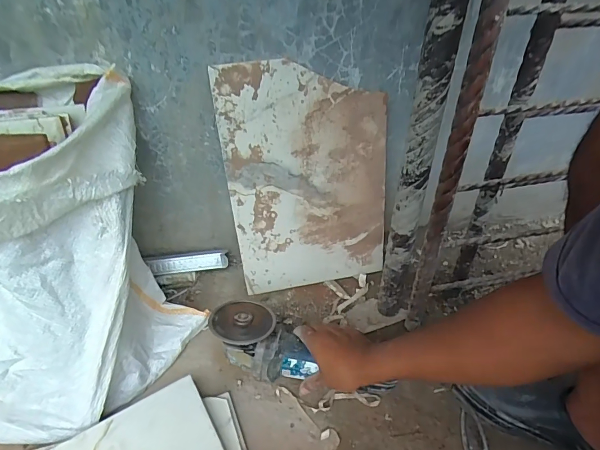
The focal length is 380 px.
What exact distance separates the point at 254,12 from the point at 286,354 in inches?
18.79

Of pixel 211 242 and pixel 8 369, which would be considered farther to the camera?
pixel 211 242

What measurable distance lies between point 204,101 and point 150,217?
24.1cm

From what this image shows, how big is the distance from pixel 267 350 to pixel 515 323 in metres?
0.324

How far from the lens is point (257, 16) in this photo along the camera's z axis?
0.514 m

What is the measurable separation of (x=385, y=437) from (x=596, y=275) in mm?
382

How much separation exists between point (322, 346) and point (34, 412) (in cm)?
38.0

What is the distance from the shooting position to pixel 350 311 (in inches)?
27.28

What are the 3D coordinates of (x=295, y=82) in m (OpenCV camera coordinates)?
(-0.007, -0.210, 0.565)

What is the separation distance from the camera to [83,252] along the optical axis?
0.481m

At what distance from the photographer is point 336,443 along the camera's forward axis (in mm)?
534

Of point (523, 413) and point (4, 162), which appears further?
point (523, 413)

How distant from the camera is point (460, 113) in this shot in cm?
44.3

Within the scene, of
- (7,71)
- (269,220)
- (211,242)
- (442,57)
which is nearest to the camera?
(442,57)

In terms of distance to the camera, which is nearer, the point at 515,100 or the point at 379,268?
the point at 515,100

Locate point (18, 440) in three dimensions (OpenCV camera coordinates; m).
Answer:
(-0.379, 0.290, 0.517)

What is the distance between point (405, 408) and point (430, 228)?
0.274 metres

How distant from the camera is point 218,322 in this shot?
1.840ft

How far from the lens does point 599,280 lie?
27.9 centimetres

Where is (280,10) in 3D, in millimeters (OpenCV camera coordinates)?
(-27, -290, 519)

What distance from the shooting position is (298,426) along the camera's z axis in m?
0.553

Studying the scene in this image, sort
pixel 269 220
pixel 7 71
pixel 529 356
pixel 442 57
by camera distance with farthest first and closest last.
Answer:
pixel 269 220 > pixel 7 71 > pixel 442 57 > pixel 529 356

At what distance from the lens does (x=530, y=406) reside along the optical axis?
51.8cm
